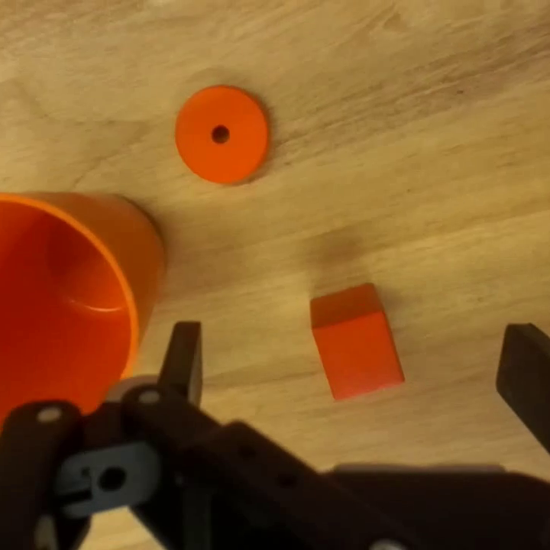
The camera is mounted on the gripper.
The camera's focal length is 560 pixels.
the orange disc width estimate (inches): 1.4
the orange-red block grasp width (inches): 1.1
longest side of the orange-red block (inches): 1.7
the orange-red block z-depth (inches): 8.2
